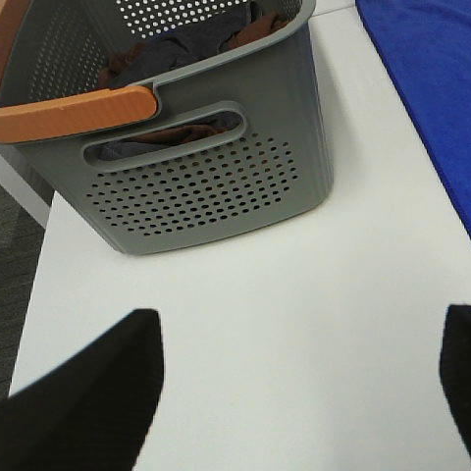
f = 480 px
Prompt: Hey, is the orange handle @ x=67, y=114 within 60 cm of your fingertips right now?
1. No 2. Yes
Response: 2. Yes

